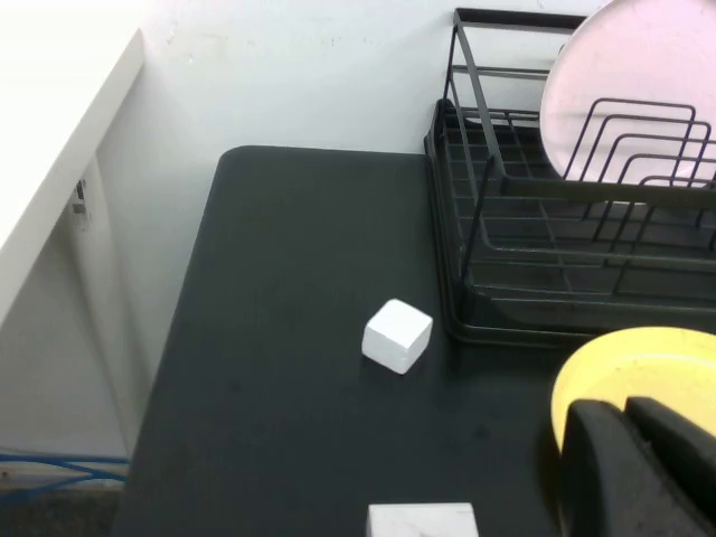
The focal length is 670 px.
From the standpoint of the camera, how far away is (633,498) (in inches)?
3.17

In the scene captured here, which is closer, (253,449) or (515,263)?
(253,449)

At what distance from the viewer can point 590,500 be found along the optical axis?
0.10 m

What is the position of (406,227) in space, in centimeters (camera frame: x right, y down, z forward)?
(4.7, -4.5, 60.1)

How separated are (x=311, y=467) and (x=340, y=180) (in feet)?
1.07

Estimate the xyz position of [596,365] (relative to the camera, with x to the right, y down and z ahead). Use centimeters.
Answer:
(16.8, 6.1, 46.9)

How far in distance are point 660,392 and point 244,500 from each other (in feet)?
0.94

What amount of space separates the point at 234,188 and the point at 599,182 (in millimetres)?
340

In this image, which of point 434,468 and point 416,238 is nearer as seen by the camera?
point 434,468

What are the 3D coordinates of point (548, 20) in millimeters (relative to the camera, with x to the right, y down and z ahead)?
(177, -233, 617)

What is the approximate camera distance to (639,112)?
56.4cm

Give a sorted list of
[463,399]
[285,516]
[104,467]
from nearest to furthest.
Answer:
[285,516] < [463,399] < [104,467]

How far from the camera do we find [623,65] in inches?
21.44

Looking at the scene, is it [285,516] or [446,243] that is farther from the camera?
[446,243]

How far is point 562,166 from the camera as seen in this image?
0.59m

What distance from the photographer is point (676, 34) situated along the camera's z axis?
1.735 feet

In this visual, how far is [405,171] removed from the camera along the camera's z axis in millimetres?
676

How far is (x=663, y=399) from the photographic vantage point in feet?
1.52

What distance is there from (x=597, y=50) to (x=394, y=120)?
0.21 meters

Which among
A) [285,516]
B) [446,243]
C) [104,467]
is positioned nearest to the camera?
[285,516]

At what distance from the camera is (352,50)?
0.63 m

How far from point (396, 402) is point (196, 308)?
166 mm
